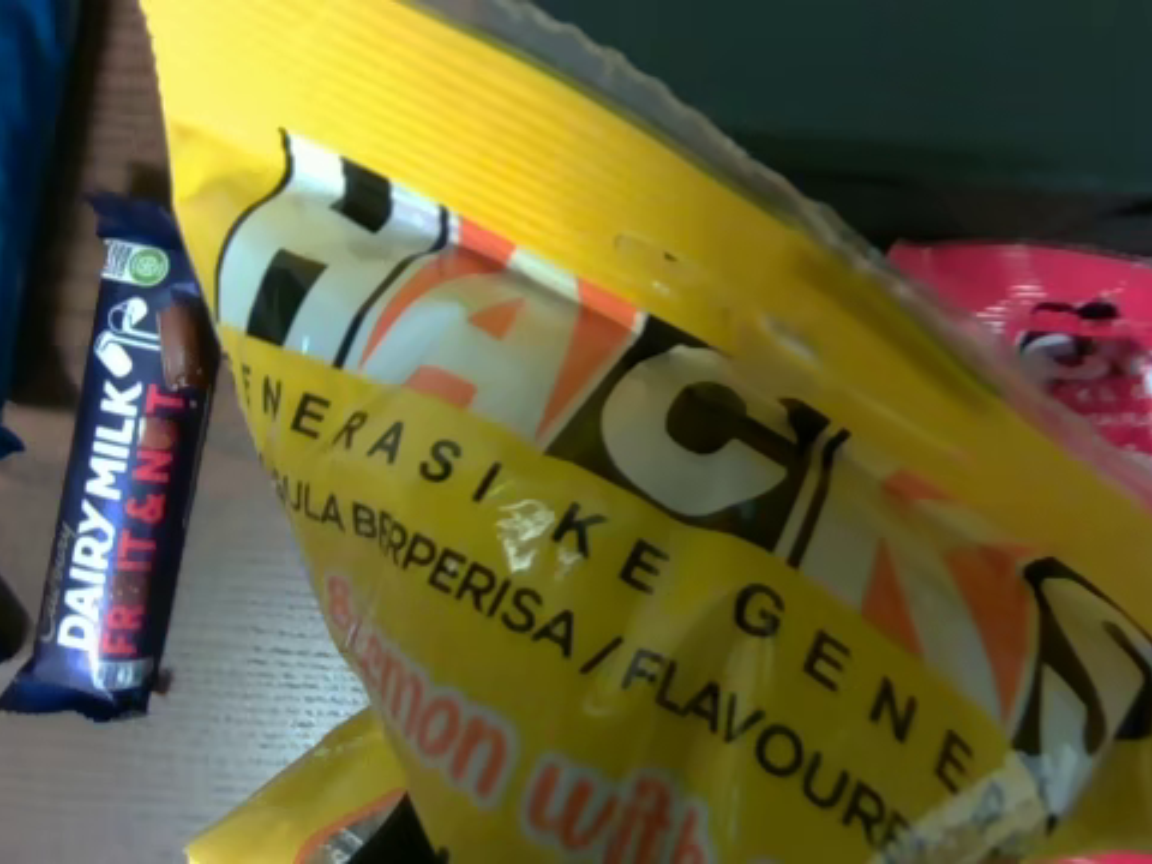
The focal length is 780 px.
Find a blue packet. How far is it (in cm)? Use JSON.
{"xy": [152, 368], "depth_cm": 20.2}
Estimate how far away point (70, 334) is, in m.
0.218
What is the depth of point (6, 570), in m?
0.222
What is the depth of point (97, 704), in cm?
21.0
